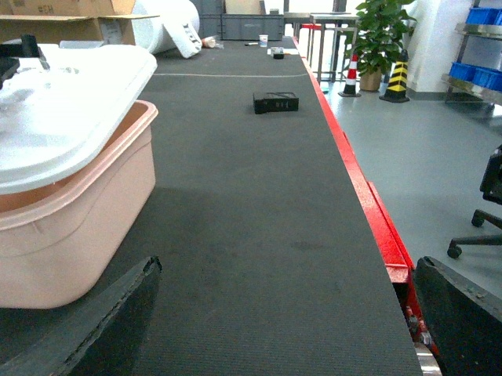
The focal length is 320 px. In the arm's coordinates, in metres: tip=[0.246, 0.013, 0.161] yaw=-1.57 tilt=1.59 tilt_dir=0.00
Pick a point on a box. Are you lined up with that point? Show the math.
Box: pixel (70, 228)
Spot straight below the gripper: below the image
Offset right in the image ≈ -0.183 m
Offset up in the image ≈ 0.158 m
Image right, in the arm's axes = (cos(yaw), sin(yaw)) = (cos(-1.57), sin(-1.57)) = (0.001, -1.000)
Image up, in the arm's axes = (-sin(yaw), cos(yaw)) = (1.000, 0.001)
Move = offset right × image right + offset up × image up = -0.183 × (0.001, -1.000) + 0.158 × (1.000, 0.001) = (0.158, 0.183) m
Goal = tip + move = (0.246, 0.013) + (0.158, 0.183) = (0.404, 0.196) m
Length of the move = √(0.158² + 0.183²) = 0.242 m
Lined up (within 0.02 m)? 0.242 ≥ 0.02, so no
